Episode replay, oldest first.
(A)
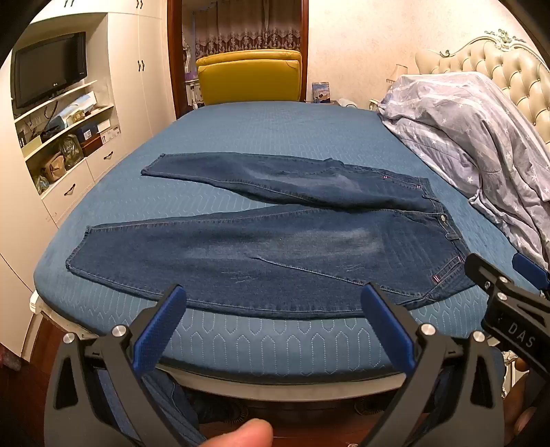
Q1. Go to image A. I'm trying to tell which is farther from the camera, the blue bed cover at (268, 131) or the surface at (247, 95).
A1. surface at (247, 95)

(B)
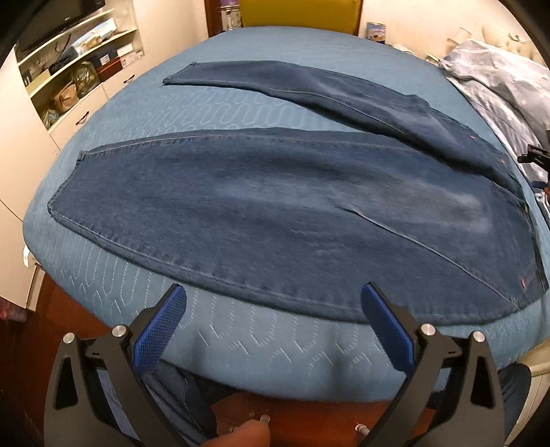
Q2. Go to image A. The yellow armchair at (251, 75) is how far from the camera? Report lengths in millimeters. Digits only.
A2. 1330

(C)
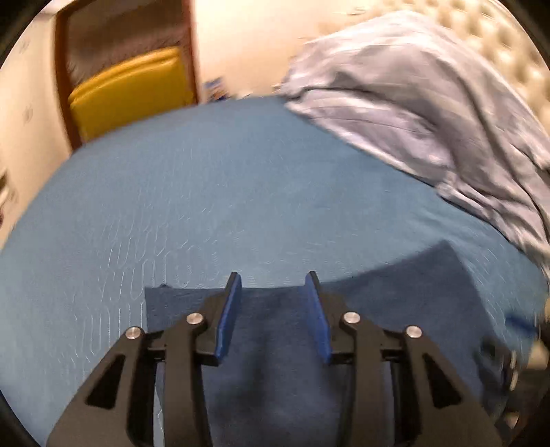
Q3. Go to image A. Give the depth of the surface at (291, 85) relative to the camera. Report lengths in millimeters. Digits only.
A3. 1432

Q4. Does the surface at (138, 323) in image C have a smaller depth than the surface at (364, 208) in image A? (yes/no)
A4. Yes.

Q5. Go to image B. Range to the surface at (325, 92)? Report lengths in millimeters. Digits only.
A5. 321

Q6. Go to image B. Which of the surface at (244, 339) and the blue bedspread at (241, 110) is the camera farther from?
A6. blue bedspread at (241, 110)

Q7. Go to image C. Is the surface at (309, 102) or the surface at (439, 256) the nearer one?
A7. surface at (439, 256)

